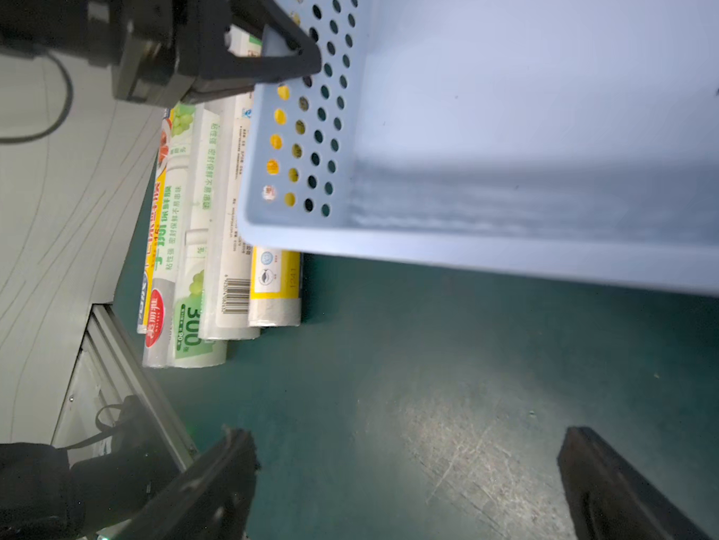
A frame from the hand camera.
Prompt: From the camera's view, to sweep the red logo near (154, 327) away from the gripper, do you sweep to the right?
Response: No

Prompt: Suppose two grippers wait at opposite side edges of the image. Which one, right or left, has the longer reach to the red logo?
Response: Right

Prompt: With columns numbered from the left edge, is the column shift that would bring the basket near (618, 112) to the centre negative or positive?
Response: Negative

